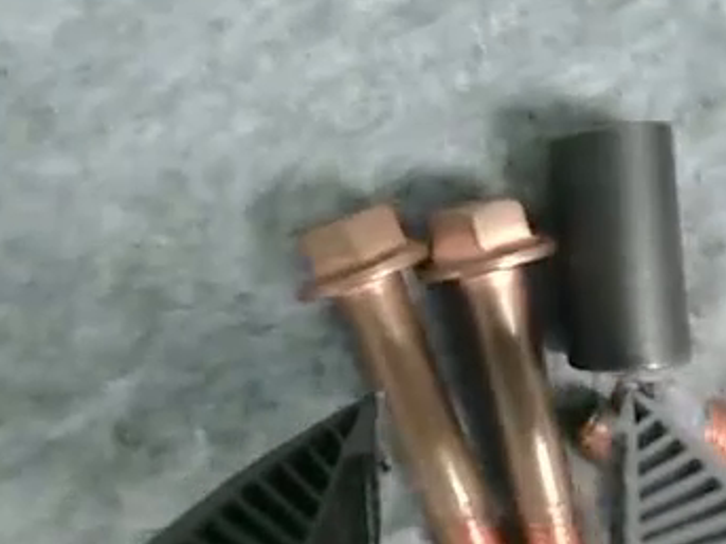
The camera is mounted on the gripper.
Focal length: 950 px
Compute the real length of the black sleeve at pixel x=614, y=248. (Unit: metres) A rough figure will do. 0.03 metres
